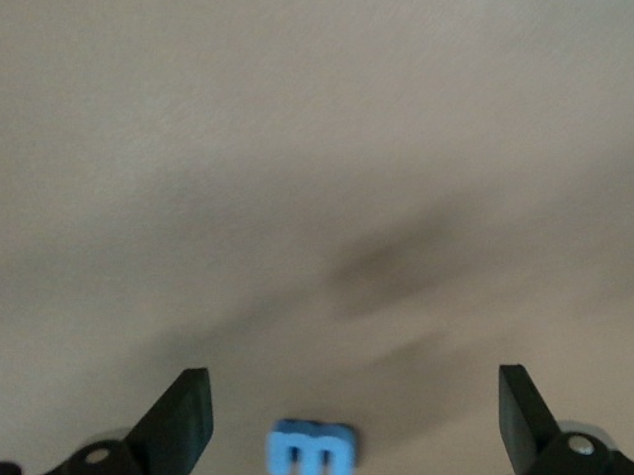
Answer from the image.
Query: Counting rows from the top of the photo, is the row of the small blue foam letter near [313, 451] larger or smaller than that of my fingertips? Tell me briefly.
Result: The row number is larger for the small blue foam letter near [313, 451].
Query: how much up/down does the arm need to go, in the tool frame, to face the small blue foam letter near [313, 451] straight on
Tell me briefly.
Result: Shift 2.2 inches down to line up.
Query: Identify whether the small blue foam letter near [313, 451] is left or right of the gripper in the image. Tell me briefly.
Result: From what I can see, left.
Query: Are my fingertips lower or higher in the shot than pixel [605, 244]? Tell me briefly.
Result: In the shot, the fingertips appear lower than pixel [605, 244].
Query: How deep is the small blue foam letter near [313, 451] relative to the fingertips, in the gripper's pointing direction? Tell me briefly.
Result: The small blue foam letter near [313, 451]: 1.5 inches.
